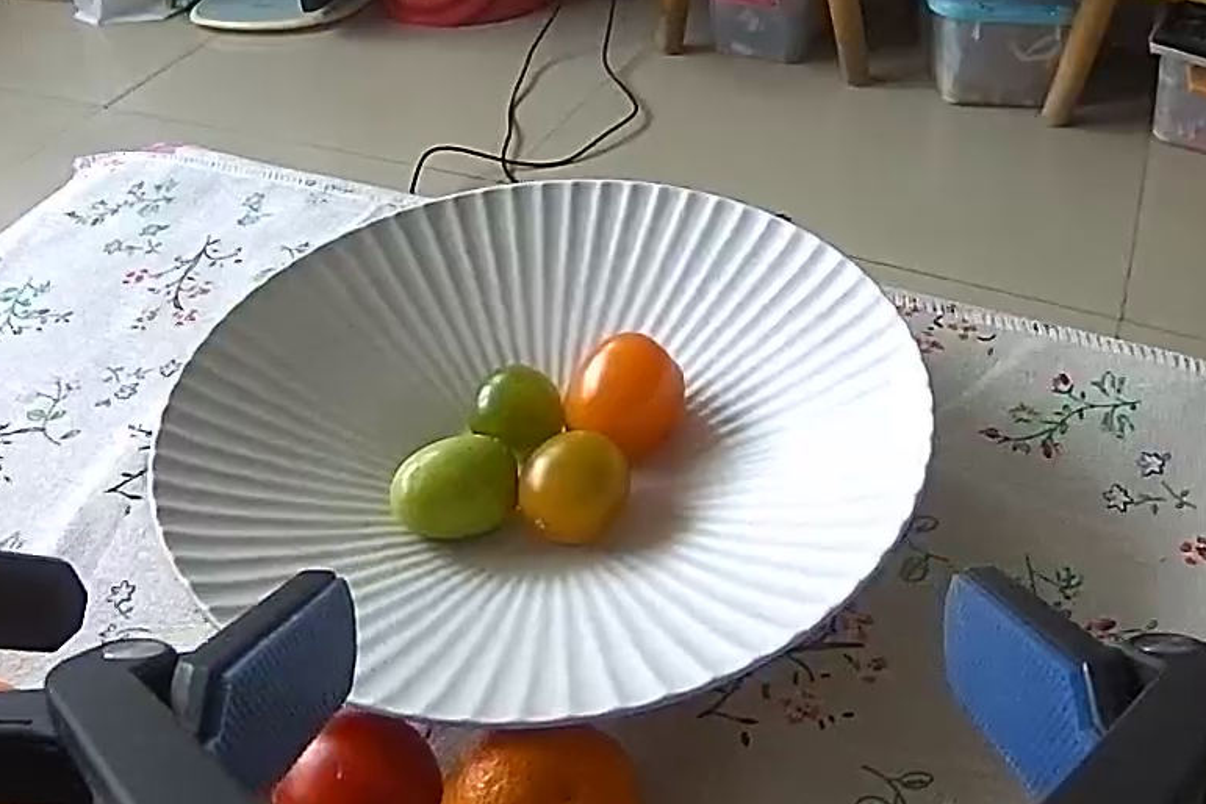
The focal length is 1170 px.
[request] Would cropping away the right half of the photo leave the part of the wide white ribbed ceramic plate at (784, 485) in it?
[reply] no
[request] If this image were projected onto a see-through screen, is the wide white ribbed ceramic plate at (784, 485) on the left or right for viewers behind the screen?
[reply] left
